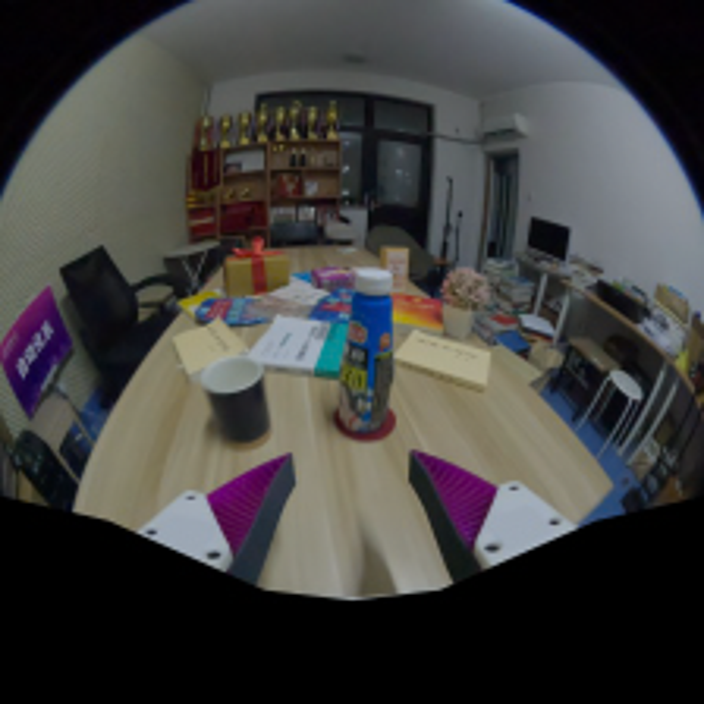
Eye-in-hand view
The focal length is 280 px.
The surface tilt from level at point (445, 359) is 1 degree.
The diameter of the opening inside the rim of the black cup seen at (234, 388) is 6.9 cm.
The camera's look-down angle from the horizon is 30 degrees.
